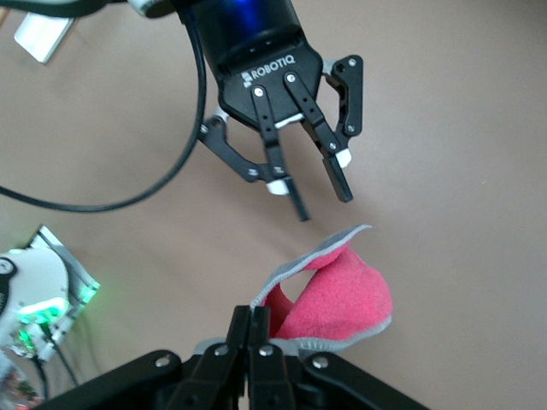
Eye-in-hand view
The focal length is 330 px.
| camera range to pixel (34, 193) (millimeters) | 735 |
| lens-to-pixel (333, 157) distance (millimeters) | 253 |
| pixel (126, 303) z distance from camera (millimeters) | 655 |
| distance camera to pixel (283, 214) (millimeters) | 583 |
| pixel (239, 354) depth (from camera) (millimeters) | 124 |
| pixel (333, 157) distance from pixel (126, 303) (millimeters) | 576 |
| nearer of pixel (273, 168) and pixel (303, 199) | pixel (273, 168) |
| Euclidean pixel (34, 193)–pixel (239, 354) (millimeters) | 812 |
